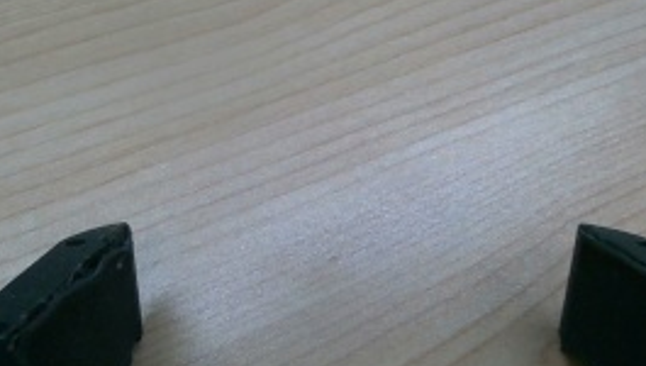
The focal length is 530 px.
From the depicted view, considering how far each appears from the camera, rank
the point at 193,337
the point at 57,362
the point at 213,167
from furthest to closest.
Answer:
1. the point at 213,167
2. the point at 193,337
3. the point at 57,362

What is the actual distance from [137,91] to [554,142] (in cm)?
10.1

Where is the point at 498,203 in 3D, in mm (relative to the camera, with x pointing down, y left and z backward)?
(5, -38, -118)

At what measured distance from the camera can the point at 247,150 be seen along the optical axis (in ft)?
0.402

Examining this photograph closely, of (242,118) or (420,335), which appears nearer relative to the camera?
(420,335)

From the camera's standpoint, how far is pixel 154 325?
3.93 inches

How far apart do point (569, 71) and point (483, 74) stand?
0.072 feet

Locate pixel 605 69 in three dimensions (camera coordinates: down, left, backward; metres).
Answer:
(-0.029, -0.072, -0.140)

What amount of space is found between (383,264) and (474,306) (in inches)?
0.77

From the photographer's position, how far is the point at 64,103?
12.7 centimetres

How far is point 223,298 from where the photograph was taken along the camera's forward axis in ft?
0.339

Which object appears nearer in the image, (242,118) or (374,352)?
(374,352)

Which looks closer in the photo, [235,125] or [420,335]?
[420,335]

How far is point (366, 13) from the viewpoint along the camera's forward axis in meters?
0.148

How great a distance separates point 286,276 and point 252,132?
0.037 meters

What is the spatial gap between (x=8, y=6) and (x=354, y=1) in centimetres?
9.5

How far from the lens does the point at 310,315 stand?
10.2cm

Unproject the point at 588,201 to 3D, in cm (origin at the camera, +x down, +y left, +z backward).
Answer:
(0.4, -5.8, -11.9)

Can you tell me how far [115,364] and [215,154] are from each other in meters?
0.055

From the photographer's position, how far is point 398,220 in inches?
4.50

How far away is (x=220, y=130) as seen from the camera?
4.92 inches

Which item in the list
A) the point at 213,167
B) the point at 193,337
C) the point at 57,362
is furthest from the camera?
the point at 213,167

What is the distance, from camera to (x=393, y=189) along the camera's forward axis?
119 mm
